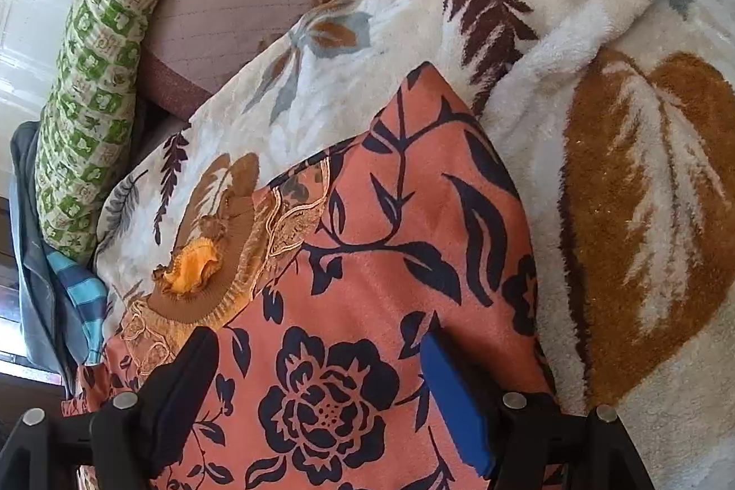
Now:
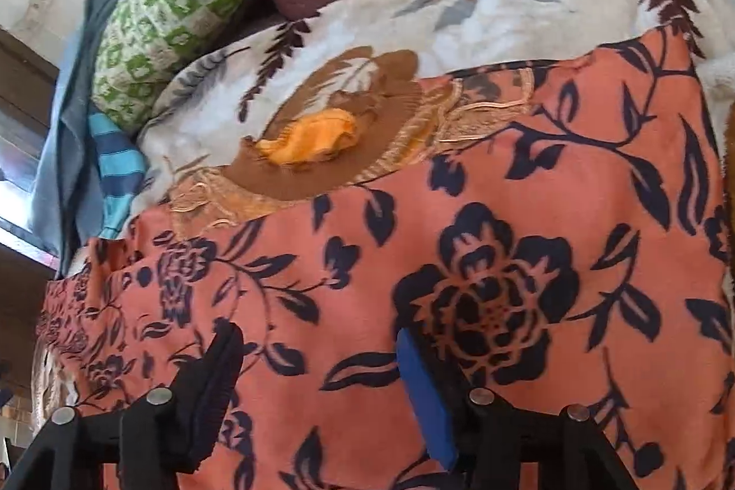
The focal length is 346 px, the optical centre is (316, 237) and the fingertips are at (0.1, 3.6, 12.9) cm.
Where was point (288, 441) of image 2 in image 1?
out of view
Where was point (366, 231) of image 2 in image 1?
[235, 365]
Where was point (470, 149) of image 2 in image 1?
[283, 275]
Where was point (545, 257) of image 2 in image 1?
[355, 359]
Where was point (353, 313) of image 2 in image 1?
[243, 433]
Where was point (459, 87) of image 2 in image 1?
[278, 195]
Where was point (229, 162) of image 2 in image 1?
[151, 292]
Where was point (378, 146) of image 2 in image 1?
[232, 268]
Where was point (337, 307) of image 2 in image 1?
[233, 430]
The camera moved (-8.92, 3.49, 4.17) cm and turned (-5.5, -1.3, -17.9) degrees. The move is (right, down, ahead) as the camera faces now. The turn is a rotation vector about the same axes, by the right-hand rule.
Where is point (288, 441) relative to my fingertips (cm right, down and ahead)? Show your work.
Same point in image 1: out of view, so can't triangulate
Depth ≈ 13.9 cm
Right of the camera ≈ -1.3 cm
Down from the camera ≈ 9.4 cm
Offset = (right, down, depth) − fingertips = (-1.3, 9.4, 13.9) − (0.1, 3.6, 12.9) = (-1.4, 5.8, 1.0) cm
Would closing now pinch that exact spot? no
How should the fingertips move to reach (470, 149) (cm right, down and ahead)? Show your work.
Same point in image 1: (283, 275)
Lens distortion: too large to triangulate
Depth ≈ 14.7 cm
Right of the camera ≈ 7.2 cm
Down from the camera ≈ -4.1 cm
Offset = (right, down, depth) − fingertips = (7.2, -4.1, 14.7) − (0.1, 3.6, 12.9) = (7.1, -7.7, 1.8) cm
Would closing now pinch that exact spot? no
